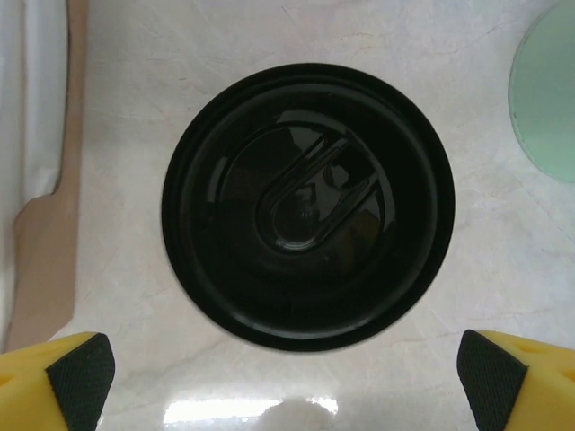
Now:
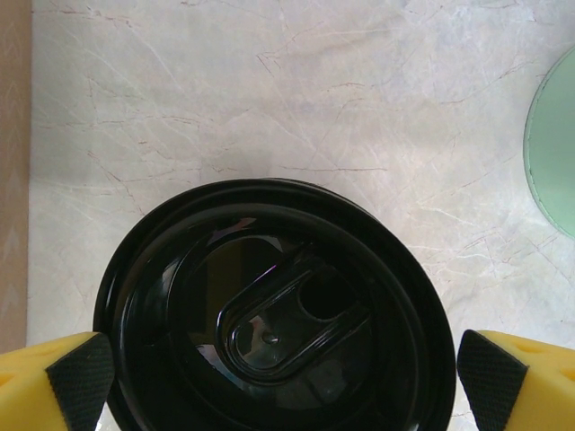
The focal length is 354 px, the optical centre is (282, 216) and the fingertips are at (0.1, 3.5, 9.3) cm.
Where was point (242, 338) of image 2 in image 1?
[278, 217]
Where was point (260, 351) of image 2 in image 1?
[294, 226]
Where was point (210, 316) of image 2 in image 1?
[250, 201]
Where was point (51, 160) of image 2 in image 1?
[103, 92]
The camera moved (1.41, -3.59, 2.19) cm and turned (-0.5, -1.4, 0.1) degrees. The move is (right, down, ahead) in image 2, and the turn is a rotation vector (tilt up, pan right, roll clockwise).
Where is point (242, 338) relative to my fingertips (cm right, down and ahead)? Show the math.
Match in image 1: (278, 217)
Lens distortion: small
Without the rotation = (278, 217) rotated by (0.5, 1.4, -0.1) degrees = (287, 214)
Shift in y = 214 - 338 = -124 px
Pixels from centre = 214 - 216 = -2 px
Depth = (focal length · move down - pixels from centre · move ahead) / shift = (354 · (-3.59) - (-2) · 2.19) / (-124) = (-1270.86 - (-4.38)) / (-124) = -1266.48 / (-124) = 10.2 cm
Right of the camera = (x - centre x) · depth / focal length = (242 - 282) · 10.2 / 354 = -1.2 cm
Down from the camera = (y - centre y) · depth / focal length = (338 - 216) · 10.2 / 354 = 3.5 cm
From the fingertips = (right, down, depth) - fingertips = (-1.2, 3.5, 10.2) - (0.1, 3.5, 9.3) = (-1.3, 0.0, 0.9) cm
Between the fingers? maybe
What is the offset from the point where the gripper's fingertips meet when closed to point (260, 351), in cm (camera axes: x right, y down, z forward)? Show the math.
Match in image 1: (294, 226)
Lens distortion: small
Without the rotation = (294, 226) rotated by (0.5, 1.4, -0.1) degrees = (303, 223)
Shift in y = 223 - 351 = -128 px
Pixels from centre = 223 - 216 = 7 px
Depth = (focal length · move down - pixels from centre · move ahead) / shift = (354 · (-3.59) - 7 · 2.19) / (-128) = (-1270.86 - 15.33) / (-128) = -1286.19 / (-128) = 10.0 cm
Right of the camera = (x - centre x) · depth / focal length = (260 - 282) · 10.0 / 354 = -0.6 cm
Down from the camera = (y - centre y) · depth / focal length = (351 - 216) · 10.0 / 354 = 3.8 cm
From the fingertips = (right, down, depth) - fingertips = (-0.6, 3.8, 10.0) - (0.1, 3.5, 9.3) = (-0.7, 0.3, 0.7) cm
Between the fingers? maybe
